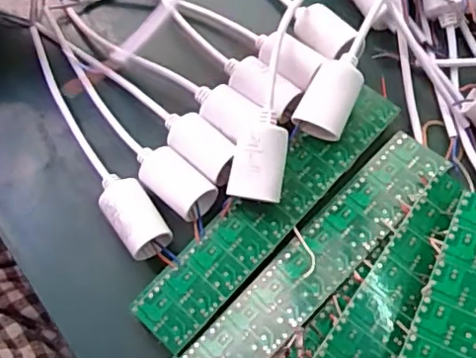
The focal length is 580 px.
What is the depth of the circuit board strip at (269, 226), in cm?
34.5
